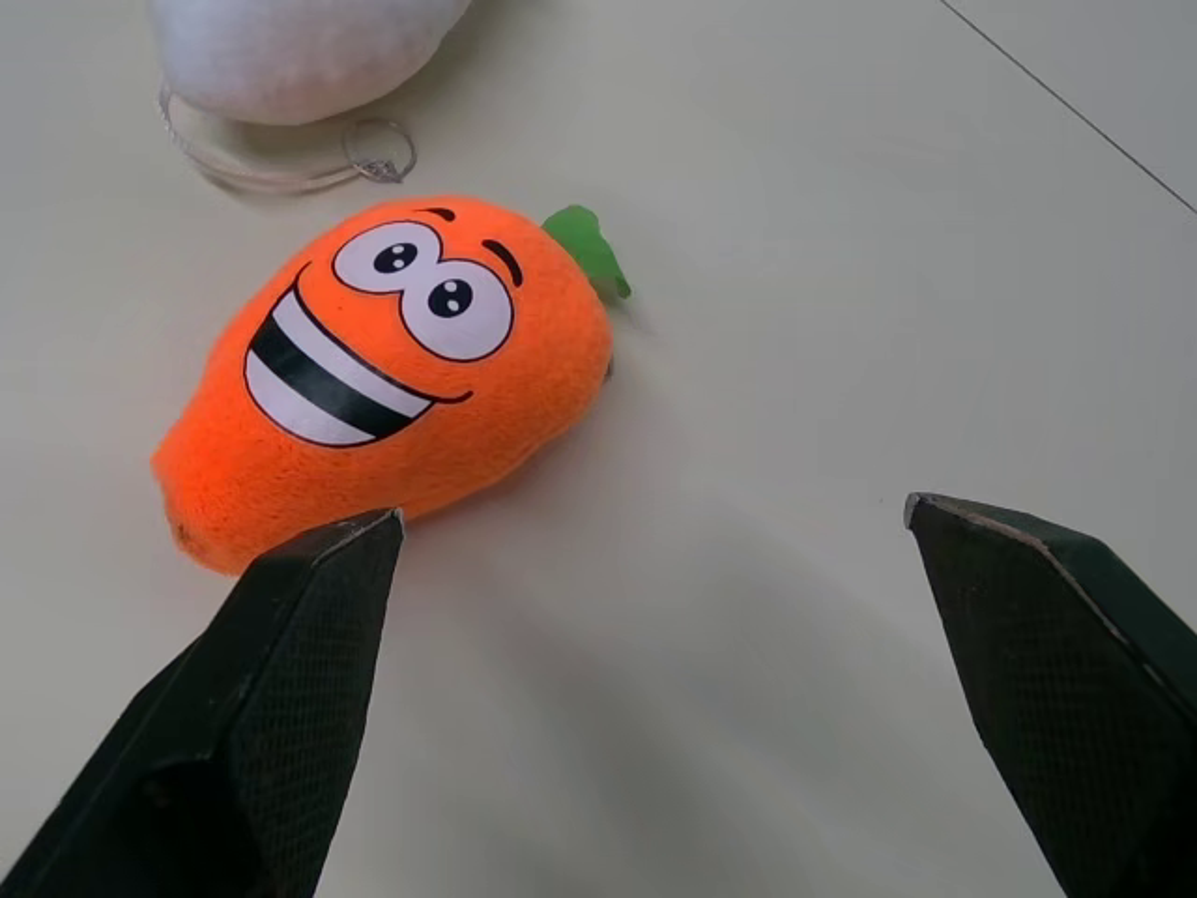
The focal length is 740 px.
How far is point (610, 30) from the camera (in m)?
0.240
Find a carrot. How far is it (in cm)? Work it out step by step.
Pixel: (393, 375)
Endpoints: (159, 482), (582, 270)
Size in pixels = √((582 − 159)² + (482 − 270)²) = 473 px
Real size ≈ 9.9 cm
Distance from the camera = focal length × real size ÷ size in pixels = 740 × 9.9 ÷ 473 = 15.5 cm
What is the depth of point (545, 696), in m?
0.166
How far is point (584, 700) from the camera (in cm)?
16.8
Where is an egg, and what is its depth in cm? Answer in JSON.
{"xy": [300, 49], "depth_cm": 17.9}
